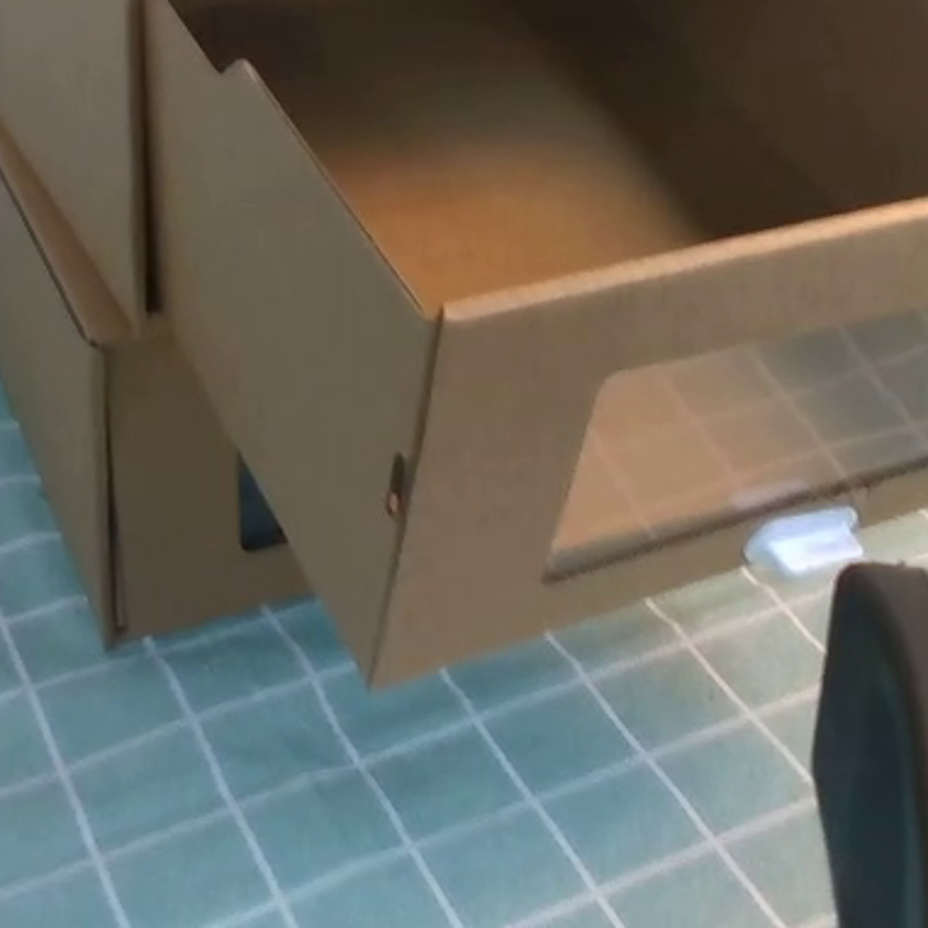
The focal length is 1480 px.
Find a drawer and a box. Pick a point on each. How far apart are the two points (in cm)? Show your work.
Drawer: at (885, 295), depth ~ 37.6 cm
Box: at (164, 527), depth ~ 51.9 cm
Offset across the image ~ 21.9 cm
Depth offset = 51.9 - 37.6 = 14.3 cm
Distance = sqrt(offset across the image**2 + depth offset**2) = sqrt(21.9**2 + 14.3**2) = 26.2 cm
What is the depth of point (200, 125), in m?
0.393
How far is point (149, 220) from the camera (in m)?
0.453
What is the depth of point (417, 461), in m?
0.330
